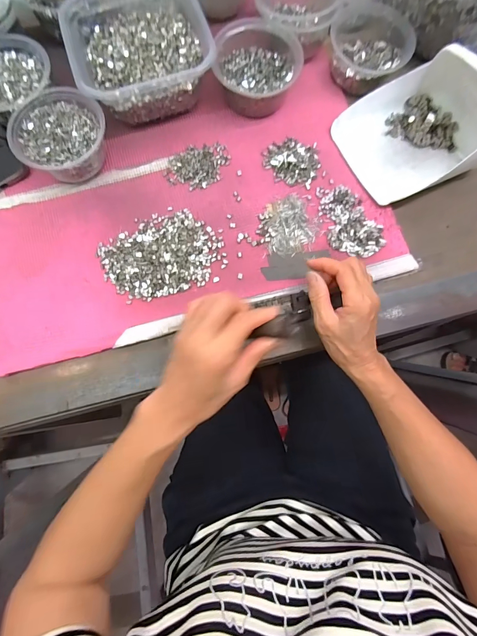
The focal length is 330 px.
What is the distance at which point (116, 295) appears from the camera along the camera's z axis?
0.41 meters

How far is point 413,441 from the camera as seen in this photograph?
0.34m

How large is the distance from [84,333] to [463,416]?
0.63m

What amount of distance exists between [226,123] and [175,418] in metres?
0.40

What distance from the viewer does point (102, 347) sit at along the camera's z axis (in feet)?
1.31

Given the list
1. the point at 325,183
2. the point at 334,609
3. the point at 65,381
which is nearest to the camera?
the point at 334,609

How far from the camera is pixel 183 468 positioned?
21.69 inches

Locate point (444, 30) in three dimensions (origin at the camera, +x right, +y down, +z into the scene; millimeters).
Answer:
(272, -379, 437)

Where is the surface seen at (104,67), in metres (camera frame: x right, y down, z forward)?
(-0.175, -0.327, 0.434)

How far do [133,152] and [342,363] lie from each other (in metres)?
0.39

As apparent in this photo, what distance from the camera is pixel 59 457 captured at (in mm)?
903

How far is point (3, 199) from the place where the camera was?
44.1cm

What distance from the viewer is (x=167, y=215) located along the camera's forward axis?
1.423 feet

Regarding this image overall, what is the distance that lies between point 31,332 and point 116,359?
106 mm

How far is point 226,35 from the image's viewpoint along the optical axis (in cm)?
43.0

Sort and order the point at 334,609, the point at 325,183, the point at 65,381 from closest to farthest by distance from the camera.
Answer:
the point at 334,609 → the point at 65,381 → the point at 325,183

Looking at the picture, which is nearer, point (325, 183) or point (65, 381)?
point (65, 381)

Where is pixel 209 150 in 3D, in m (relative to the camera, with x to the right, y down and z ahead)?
(-0.040, -0.230, 0.454)

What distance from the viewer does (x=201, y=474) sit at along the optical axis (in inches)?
20.34

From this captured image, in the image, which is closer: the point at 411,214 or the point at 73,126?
the point at 73,126

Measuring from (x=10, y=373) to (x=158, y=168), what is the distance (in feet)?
1.04

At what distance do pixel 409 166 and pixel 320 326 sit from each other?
0.889ft

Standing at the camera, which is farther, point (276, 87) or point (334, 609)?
point (276, 87)
